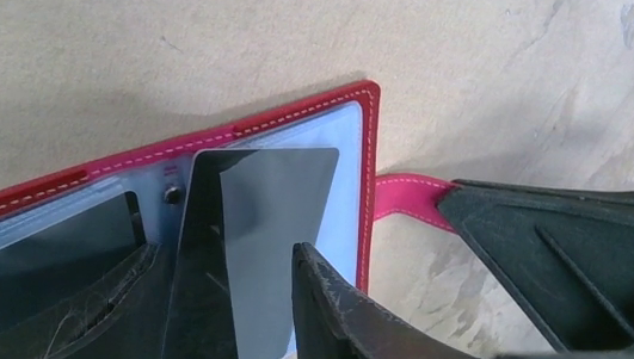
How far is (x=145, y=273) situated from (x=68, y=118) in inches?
1.74

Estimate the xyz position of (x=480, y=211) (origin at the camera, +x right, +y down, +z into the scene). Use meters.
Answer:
(0.062, 0.012, 0.207)

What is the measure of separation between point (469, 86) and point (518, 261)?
0.241 feet

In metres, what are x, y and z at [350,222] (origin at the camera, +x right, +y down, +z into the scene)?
(0.012, 0.016, 0.194)

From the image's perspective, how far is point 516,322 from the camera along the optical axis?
36.6 cm

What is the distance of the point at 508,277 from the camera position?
0.21 m

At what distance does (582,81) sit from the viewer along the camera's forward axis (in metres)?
0.28

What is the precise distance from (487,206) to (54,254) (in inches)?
6.09

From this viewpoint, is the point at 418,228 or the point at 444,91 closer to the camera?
the point at 444,91

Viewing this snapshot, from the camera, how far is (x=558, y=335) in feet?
0.68

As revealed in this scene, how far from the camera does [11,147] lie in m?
0.12

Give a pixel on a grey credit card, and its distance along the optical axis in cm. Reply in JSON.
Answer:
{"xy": [268, 235], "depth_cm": 16.6}

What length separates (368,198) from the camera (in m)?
0.20

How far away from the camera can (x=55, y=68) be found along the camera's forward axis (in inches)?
4.51

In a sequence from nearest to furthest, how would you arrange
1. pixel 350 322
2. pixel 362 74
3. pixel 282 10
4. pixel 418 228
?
pixel 350 322
pixel 282 10
pixel 362 74
pixel 418 228

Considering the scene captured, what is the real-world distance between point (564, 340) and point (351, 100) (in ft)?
0.40

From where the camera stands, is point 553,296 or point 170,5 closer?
point 170,5

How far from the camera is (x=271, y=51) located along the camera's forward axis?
0.501 ft
